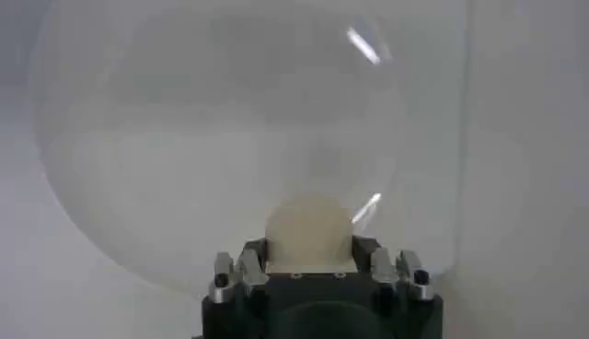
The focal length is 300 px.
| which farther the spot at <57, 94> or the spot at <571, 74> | the spot at <571, 74> |
